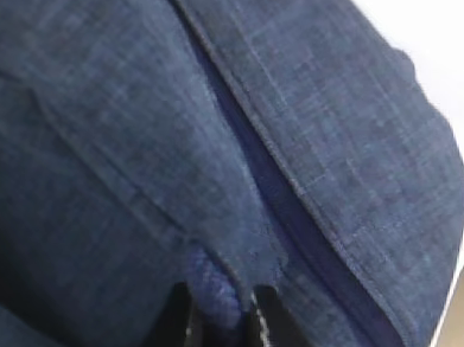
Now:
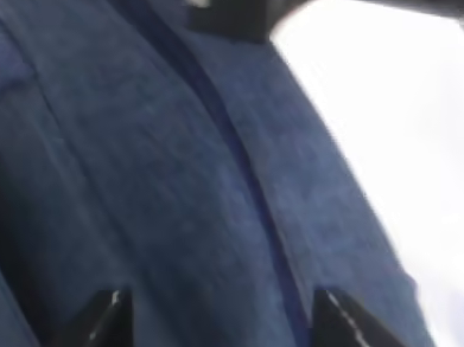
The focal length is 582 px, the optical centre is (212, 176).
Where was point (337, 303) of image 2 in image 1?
on the gripper
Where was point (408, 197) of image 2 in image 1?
[421, 15]
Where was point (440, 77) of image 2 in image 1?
out of view
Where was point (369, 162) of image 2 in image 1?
out of view
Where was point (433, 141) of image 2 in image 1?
out of view
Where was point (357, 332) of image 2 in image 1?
on the gripper
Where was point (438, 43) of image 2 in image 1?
out of view
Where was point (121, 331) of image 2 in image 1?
on the gripper
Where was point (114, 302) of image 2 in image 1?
on the gripper
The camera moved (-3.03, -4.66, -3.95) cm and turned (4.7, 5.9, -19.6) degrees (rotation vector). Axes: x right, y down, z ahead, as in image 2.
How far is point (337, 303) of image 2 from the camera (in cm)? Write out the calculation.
In image 1: it moves with the camera, so can't triangulate
Depth by eye: about 10.5 cm
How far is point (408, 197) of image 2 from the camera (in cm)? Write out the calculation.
In image 1: (421, 15)
Lens distortion: small
Corrected for the turn = (421, 15) rotated by (-4.7, -5.9, 19.6) degrees = (386, 134)
Disparity in y = 134 - 197 = -63 px
Pixels from centre = 134 - 176 = -42 px
Depth = (focal length * move down - pixels from centre * move ahead) / disparity = (582 * (-4.66) - (-42) * (-3.95)) / (-63) = (-2712.12 - 165.9) / (-63) = -2878.02 / (-63) = 45.7 cm
